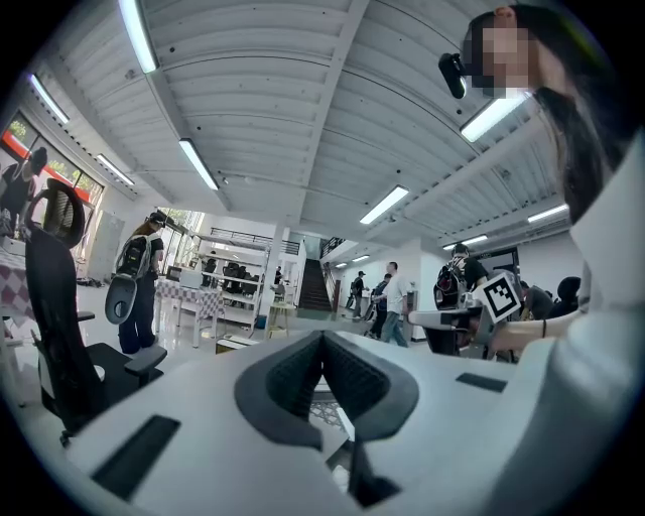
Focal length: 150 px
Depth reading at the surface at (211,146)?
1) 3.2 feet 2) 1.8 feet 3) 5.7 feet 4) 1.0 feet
3
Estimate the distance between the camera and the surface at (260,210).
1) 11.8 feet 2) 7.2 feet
1
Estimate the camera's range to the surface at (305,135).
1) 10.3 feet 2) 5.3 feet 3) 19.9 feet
2
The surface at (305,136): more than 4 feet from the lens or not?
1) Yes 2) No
1
